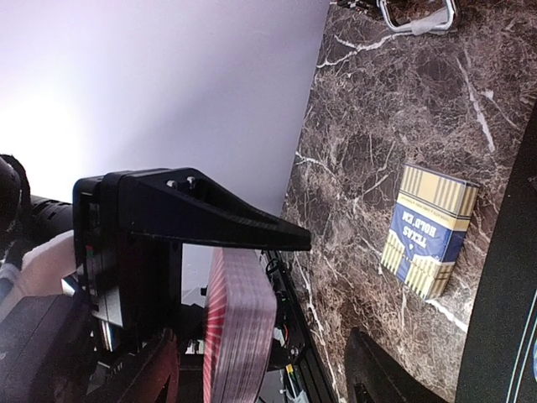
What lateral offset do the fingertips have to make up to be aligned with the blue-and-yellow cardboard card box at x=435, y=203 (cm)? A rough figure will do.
right: 12 centimeters
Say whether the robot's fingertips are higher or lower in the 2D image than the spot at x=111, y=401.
higher
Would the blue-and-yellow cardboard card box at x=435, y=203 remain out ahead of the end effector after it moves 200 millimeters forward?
nope
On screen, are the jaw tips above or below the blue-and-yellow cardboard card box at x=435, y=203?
below
